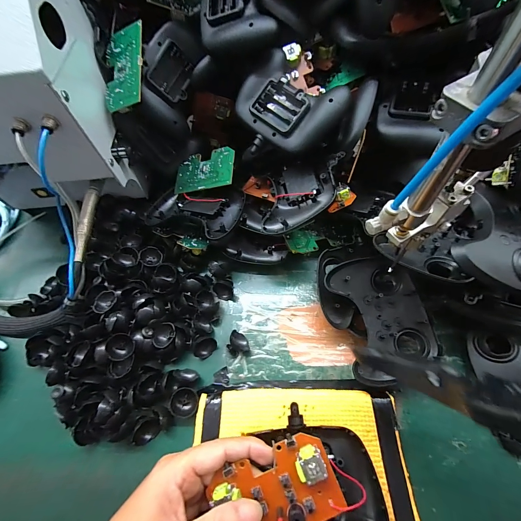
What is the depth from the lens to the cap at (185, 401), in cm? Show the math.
Edges: (184, 387), (184, 418)
Real size parallel to the image plane ≈ 3.2 cm
Apparent size = 418 - 387 = 31 px
Focal length ≈ 270 px
Distance from the camera = focal length * real size / apparent size = 270 * 3.2 / 31 = 27.9 cm
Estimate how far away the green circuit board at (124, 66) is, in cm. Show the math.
Edges: (125, 26), (124, 110)
Real size parallel to the image plane ≈ 9.3 cm
Apparent size = sqrt((125 - 124)^2 + (110 - 26)^2) = 84 px
Distance from the camera = focal length * real size / apparent size = 270 * 9.3 / 84 = 29.9 cm
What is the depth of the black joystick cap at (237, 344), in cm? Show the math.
Edges: (234, 329), (234, 356)
Real size parallel to the image plane ≈ 3.0 cm
Apparent size = 356 - 329 = 27 px
Distance from the camera = focal length * real size / apparent size = 270 * 3.0 / 27 = 30.0 cm
